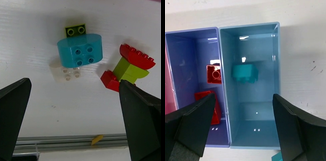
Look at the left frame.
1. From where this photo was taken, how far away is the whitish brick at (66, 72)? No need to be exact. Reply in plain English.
Roughly 0.26 meters.
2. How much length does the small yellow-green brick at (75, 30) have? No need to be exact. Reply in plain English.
It comes to about 0.03 meters.
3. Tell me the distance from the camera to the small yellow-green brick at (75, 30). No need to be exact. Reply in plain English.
Roughly 0.24 meters.
